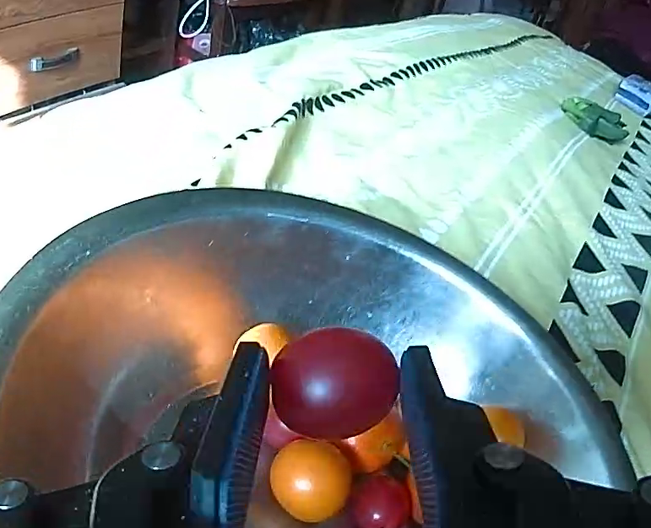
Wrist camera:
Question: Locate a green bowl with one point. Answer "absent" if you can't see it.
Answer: absent

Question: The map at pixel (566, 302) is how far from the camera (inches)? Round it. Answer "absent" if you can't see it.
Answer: absent

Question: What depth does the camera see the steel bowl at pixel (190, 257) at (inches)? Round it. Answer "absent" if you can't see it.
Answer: 9

